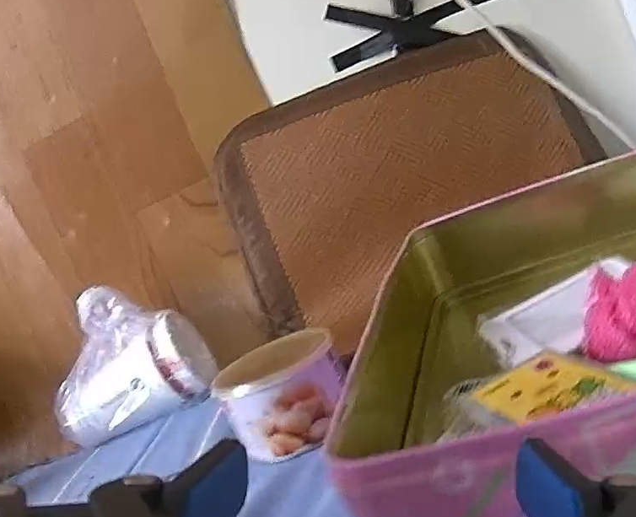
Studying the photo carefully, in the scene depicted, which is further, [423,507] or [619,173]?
[619,173]

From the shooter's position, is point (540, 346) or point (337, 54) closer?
point (540, 346)

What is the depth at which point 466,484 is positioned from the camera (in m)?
0.19

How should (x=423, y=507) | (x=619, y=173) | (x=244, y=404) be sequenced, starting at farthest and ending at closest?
(x=619, y=173), (x=244, y=404), (x=423, y=507)

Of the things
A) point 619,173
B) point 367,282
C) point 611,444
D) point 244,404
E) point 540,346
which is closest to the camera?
point 611,444

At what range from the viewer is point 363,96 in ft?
1.98

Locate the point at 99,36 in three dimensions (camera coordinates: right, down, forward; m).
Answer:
(-0.231, -0.233, 0.606)

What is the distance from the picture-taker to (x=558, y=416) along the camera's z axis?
6.82 inches

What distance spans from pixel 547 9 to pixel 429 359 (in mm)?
446

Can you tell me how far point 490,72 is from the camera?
595mm

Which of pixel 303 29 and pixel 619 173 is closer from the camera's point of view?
pixel 619 173

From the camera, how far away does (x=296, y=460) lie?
1.203 ft

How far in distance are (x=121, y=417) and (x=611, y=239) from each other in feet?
1.50

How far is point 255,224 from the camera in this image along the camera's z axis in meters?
0.61

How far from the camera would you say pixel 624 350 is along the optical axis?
24.7cm

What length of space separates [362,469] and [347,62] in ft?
1.65

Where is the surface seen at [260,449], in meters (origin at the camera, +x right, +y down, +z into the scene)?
(-0.037, 0.118, 0.380)

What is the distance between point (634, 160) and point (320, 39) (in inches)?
13.43

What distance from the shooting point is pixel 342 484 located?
0.20m

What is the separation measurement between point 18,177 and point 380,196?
1.278 feet

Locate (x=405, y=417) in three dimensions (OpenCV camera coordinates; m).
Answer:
(0.044, 0.082, 0.316)

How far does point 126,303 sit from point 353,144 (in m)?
0.27

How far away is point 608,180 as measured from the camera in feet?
1.41
